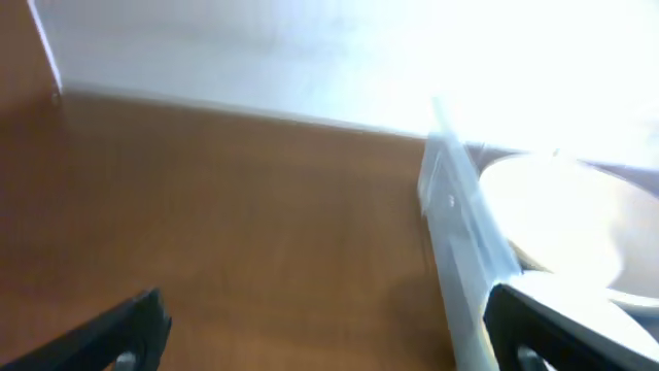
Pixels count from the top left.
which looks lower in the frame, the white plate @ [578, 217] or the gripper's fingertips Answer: The gripper's fingertips
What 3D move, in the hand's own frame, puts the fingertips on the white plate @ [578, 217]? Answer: 29.3 cm to the right; 13.2 cm down; 26.4 cm forward
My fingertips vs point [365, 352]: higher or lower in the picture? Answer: Higher
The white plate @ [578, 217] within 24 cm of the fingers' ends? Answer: No
